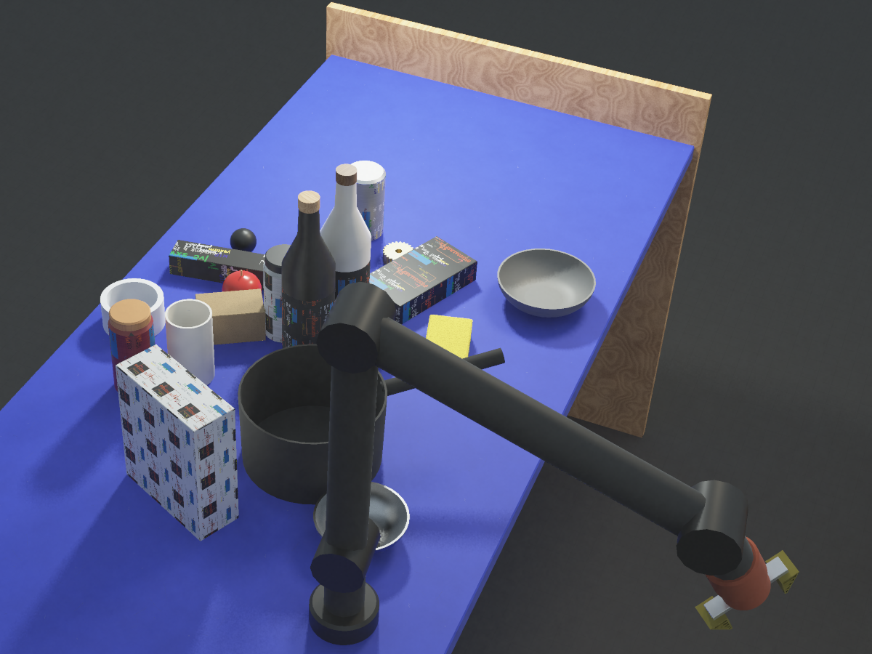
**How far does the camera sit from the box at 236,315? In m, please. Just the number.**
2.25

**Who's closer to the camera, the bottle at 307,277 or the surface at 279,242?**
bottle at 307,277

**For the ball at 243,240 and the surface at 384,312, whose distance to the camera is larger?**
ball at 243,240

